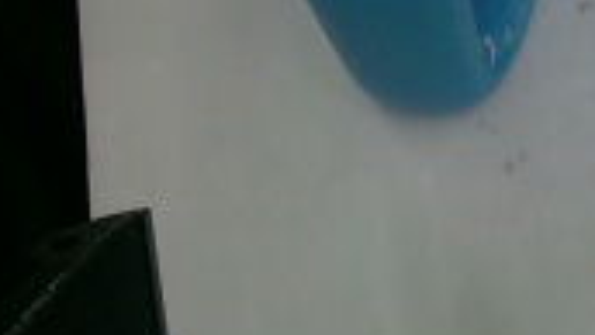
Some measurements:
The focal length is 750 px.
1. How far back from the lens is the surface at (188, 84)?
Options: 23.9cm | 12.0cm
23.9cm
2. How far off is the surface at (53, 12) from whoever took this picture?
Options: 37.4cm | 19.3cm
37.4cm
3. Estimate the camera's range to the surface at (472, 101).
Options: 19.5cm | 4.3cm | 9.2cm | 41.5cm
19.5cm
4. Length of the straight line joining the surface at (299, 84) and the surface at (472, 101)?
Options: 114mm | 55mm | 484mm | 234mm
55mm
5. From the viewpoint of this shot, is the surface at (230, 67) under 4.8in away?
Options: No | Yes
No
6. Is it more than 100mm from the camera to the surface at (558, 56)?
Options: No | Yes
Yes
